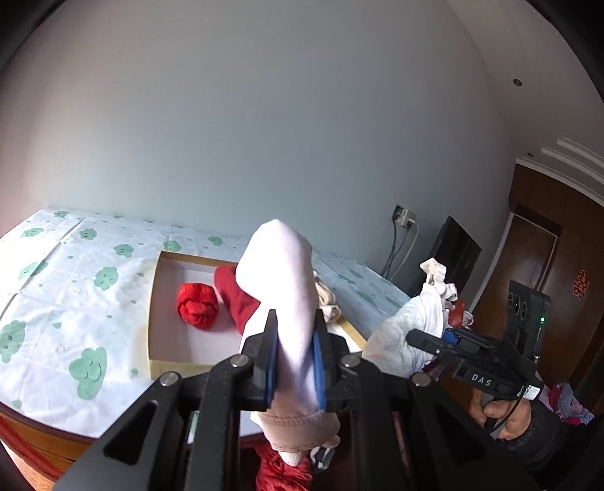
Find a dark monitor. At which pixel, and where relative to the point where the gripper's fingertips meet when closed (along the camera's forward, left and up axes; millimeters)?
(452, 253), offset (973, -904, 62)

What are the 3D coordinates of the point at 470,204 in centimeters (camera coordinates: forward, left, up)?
(141.4, -139.6, 42.9)

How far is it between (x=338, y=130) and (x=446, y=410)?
2.676 feet

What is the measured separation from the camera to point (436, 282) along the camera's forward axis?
229mm

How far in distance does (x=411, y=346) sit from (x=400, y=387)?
0.552ft

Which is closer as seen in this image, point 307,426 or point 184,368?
point 307,426

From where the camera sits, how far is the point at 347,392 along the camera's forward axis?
2.66 inches

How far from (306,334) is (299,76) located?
2.445 ft

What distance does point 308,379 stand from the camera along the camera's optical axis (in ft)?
0.310

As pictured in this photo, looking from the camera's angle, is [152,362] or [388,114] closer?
[152,362]

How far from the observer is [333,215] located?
0.842 m

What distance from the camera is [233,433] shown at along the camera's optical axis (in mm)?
47

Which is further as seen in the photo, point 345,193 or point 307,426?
point 345,193

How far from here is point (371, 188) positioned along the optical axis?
87.2 cm

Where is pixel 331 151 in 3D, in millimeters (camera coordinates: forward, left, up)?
(720, -123, 363)

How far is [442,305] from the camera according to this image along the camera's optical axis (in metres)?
0.215

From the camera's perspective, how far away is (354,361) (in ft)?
0.258

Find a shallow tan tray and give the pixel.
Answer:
(154, 287)

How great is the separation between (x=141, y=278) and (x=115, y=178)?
1.190ft
